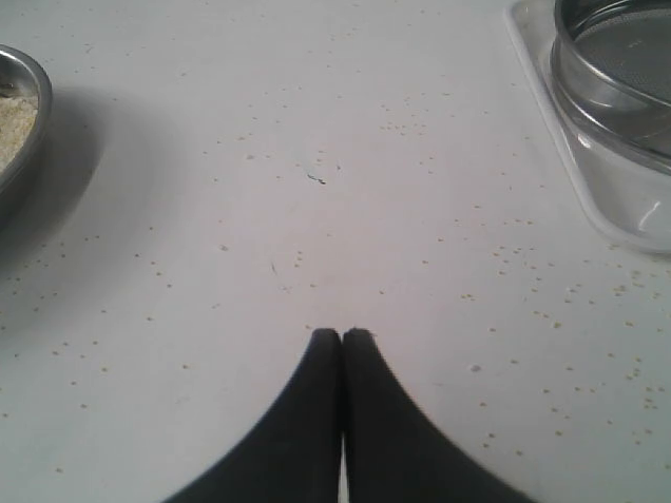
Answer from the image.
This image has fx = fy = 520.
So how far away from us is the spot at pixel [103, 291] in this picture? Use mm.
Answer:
Roughly 278 millimetres from the viewpoint.
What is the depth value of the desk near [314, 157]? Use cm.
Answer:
Depth: 33.4 centimetres.
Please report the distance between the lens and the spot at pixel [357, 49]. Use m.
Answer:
Somewhere near 0.409 metres.
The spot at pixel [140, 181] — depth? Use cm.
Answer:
Maybe 32.8 centimetres.
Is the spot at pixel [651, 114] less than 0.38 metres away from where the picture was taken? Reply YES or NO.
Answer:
YES.
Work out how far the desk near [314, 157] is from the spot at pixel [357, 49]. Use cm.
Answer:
My estimate is 12.9 centimetres.
